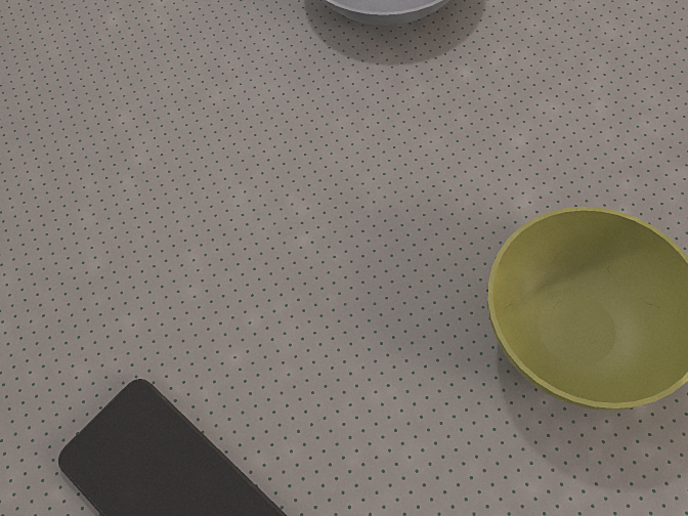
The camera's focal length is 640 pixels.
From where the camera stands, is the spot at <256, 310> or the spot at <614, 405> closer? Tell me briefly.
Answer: the spot at <614, 405>
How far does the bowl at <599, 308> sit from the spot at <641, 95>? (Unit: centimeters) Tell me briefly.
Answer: roughly 19.7 cm
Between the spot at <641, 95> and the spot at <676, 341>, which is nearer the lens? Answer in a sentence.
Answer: The spot at <676, 341> is closer.
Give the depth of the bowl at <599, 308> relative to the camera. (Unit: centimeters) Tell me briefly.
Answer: Somewhere near 43.1 cm.
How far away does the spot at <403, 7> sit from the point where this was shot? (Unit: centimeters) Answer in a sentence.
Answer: It's 56.9 cm away.
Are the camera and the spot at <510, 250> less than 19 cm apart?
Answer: no
